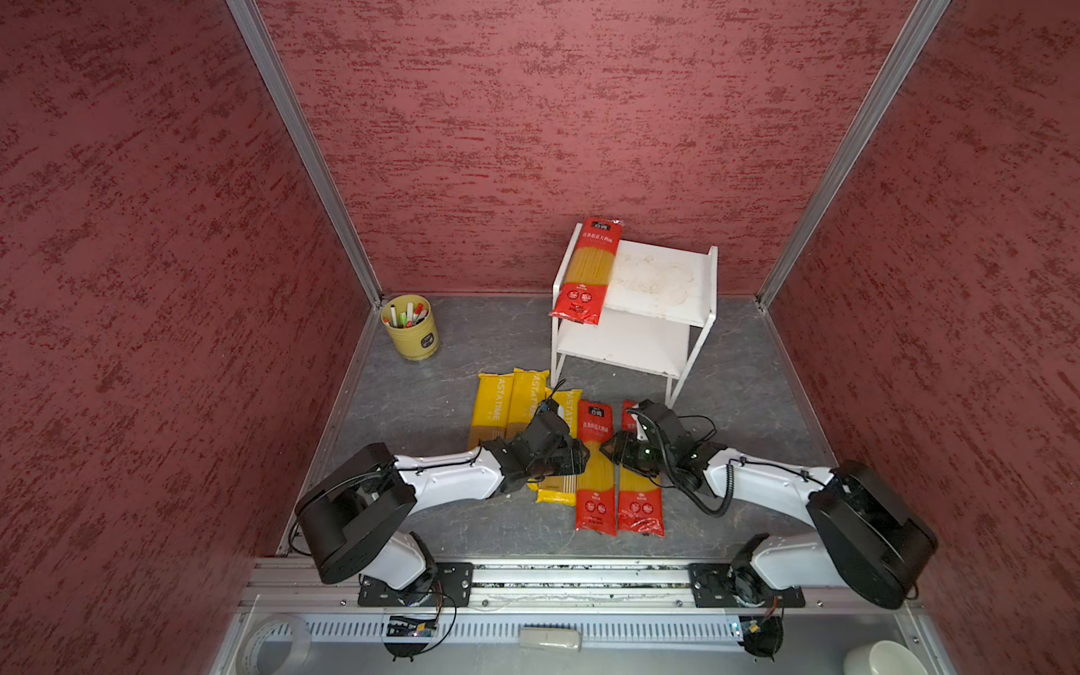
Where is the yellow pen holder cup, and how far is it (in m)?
(408, 319), 1.030 m
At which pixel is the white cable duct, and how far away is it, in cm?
(500, 632), 71.6 cm
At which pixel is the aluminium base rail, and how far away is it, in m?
(473, 586), 0.763 m
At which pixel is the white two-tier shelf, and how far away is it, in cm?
(660, 309), 75.8 cm
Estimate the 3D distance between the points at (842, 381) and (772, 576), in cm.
53.5
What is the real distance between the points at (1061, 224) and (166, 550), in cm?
132.1
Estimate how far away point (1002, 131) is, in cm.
61.2
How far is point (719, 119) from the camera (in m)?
0.86
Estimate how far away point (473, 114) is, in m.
0.85
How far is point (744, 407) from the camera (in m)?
1.01
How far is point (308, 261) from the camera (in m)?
0.94
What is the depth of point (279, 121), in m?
0.84
